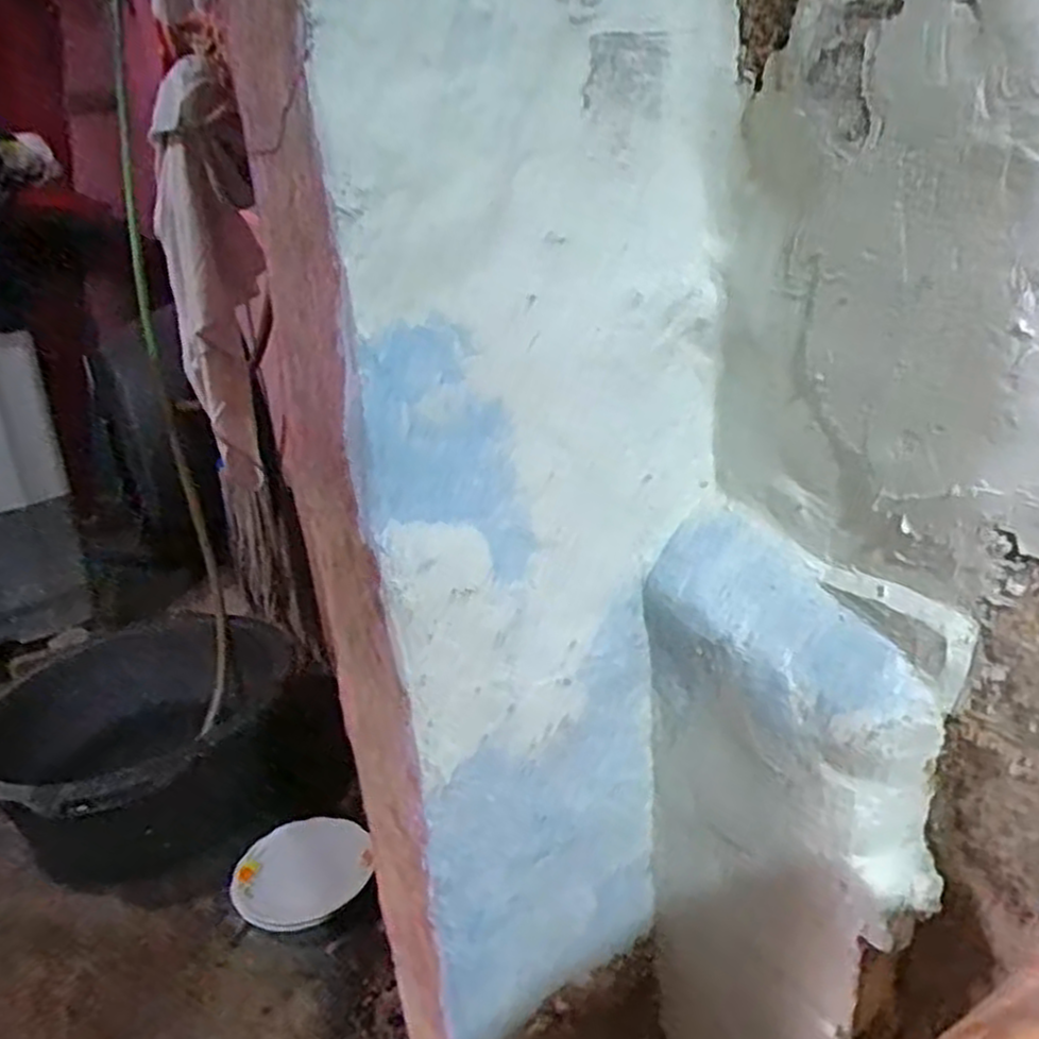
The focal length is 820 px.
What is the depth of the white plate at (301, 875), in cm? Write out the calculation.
Endpoints: (232, 874), (373, 874)
True size ~ 21.3 cm
Apparent size = 373 - 232 = 141 px
Depth = focal length * true size / apparent size = 820 * 21.3 / 141 = 123.9 cm
